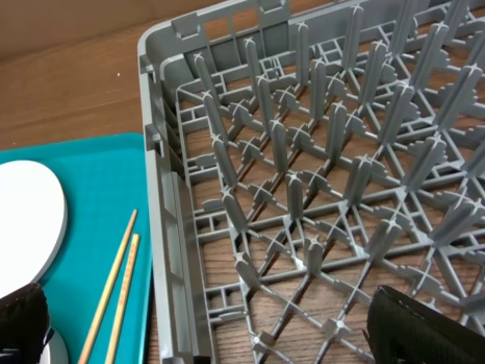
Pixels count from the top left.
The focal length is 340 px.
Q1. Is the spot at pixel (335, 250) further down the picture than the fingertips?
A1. nope

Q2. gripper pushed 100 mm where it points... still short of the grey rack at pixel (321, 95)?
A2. yep

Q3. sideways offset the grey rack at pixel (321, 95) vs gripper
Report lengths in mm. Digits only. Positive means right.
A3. 112

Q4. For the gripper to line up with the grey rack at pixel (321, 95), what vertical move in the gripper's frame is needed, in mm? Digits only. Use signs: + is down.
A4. -8

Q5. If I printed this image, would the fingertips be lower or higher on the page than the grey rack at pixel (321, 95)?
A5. lower

